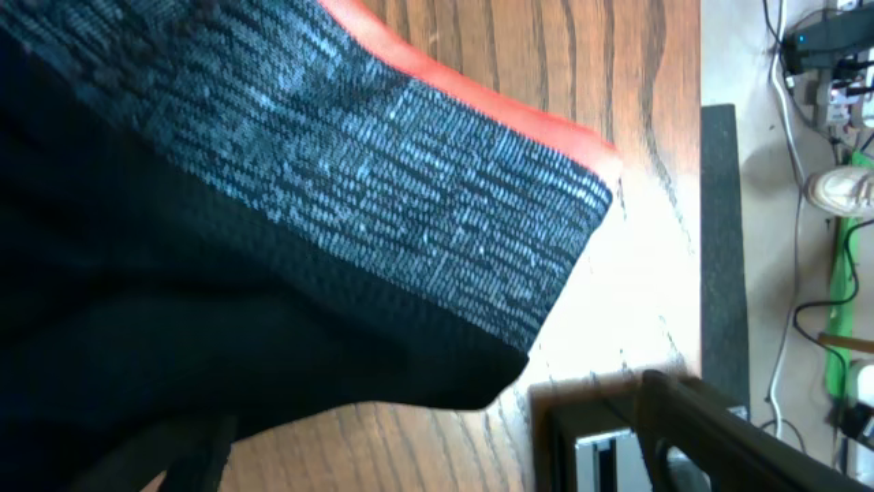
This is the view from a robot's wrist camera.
Find: distance between gripper tips and the grey-and-red waistband. Give it in centimetres. 4.9
How do I get my jaws over to the black cloth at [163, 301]? Need all three directions. Give it in centimetres. 5.0 to the left / 2.7 up / 0.2 back
